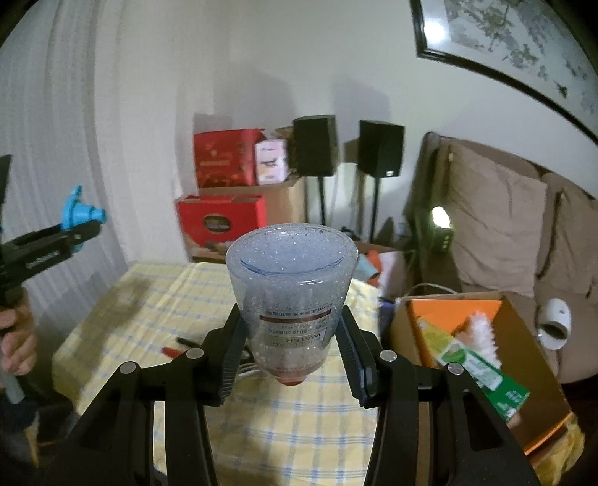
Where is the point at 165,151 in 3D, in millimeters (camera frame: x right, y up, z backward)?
(-431, 301, -636)

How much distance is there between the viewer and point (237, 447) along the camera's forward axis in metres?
0.193

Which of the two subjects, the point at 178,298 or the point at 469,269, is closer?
the point at 178,298

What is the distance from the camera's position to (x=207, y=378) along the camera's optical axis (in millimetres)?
64

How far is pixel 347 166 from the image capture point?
1083 mm

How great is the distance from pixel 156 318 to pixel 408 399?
459 mm

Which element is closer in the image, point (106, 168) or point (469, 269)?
point (106, 168)

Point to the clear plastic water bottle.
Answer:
(291,296)

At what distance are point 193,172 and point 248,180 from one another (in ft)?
0.718

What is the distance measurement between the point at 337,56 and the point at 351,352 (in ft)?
3.892

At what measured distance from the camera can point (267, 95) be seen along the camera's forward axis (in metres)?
0.997

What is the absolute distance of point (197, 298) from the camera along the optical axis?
437 millimetres

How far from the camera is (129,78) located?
403 millimetres

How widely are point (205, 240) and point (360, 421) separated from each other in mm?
784

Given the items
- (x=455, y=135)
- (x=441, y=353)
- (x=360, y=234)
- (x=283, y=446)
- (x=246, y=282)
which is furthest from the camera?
(x=360, y=234)

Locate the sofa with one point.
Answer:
(499,209)

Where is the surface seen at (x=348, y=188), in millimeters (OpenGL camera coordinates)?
(248, 271, -1133)

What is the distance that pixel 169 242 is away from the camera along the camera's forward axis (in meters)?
0.702

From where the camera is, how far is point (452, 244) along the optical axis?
72.1 cm
